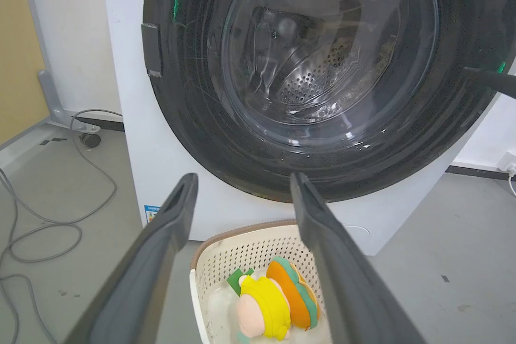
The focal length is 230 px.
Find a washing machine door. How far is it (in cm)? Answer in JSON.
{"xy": [212, 144], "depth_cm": 38.9}
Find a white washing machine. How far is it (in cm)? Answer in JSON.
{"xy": [136, 144], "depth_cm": 42.2}
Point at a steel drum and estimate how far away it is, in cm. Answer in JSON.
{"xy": [322, 71], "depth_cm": 40.3}
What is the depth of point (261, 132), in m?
0.43
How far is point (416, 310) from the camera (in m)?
0.56
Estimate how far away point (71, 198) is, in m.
0.69
